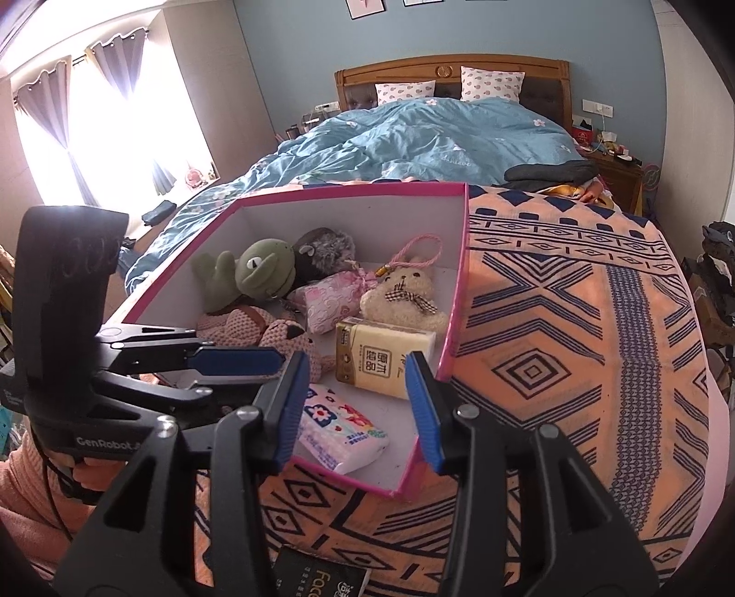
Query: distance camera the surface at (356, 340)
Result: 20.8 centimetres
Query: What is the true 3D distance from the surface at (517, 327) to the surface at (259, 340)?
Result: 23.1 centimetres
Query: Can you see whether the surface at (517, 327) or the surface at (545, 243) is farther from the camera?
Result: the surface at (545, 243)
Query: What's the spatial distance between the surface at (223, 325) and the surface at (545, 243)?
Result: 39.3 centimetres
